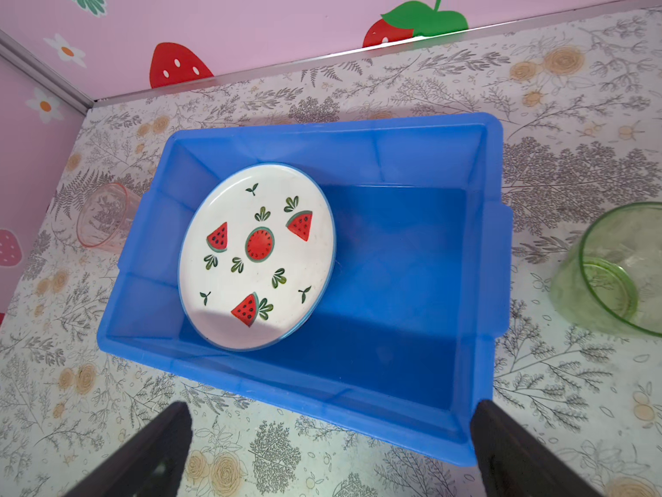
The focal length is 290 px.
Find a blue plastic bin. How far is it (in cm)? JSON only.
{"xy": [384, 366], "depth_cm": 29.3}
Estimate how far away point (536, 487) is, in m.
0.066
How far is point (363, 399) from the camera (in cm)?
24.8
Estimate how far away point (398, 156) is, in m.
0.293
